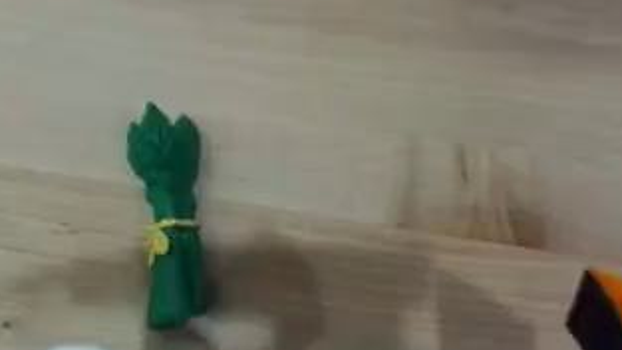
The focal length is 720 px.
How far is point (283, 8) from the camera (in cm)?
35.6
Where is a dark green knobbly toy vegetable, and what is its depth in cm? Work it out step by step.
Location: (165, 146)
Opposite edges: (161, 111), (177, 327)
Size in the image = √((177 − 161)² + (327 − 111)²) = 217 px
Actual size ≈ 9.7 cm
Distance = focal length × actual size / size in the image = 720 × 9.7 / 217 = 32.2 cm
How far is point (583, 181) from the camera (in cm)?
35.2
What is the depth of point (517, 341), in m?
0.347
